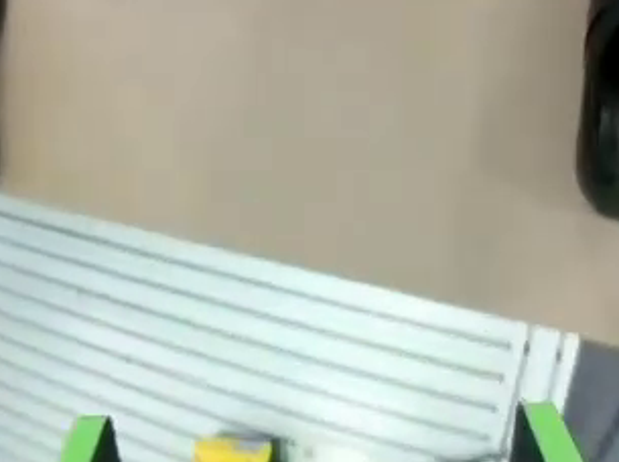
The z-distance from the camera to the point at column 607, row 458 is 1323 mm.
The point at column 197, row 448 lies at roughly 719 mm from the camera.
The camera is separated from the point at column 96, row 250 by 812 mm.
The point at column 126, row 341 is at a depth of 804 mm.
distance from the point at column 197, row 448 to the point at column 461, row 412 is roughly 264 mm
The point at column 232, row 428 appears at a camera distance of 763 mm.
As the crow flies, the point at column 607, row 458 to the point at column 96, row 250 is 1060 mm.
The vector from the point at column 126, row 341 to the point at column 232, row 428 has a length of 155 mm.
